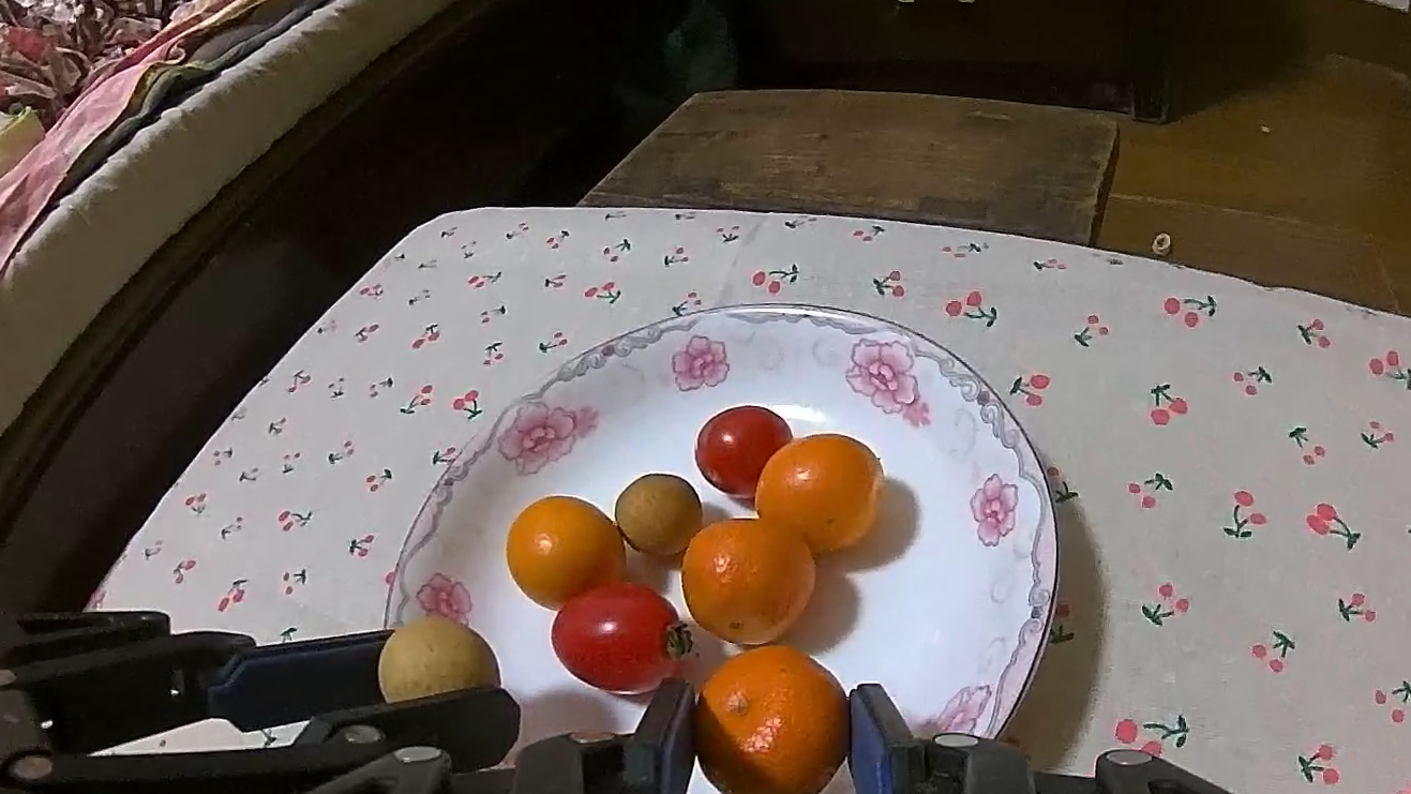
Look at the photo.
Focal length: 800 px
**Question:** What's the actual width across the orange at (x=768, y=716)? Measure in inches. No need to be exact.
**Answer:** Something like 1 inch.

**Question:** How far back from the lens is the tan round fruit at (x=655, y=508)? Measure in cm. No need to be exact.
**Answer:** About 23 centimeters from the camera.

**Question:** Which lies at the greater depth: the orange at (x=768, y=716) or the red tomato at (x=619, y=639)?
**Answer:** I'd go with the red tomato.

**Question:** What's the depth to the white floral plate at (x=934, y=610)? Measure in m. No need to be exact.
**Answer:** Depth: 0.21 meters.

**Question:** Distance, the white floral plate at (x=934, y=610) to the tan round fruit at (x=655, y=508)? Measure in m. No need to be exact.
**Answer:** Approximately 0.08 meters.

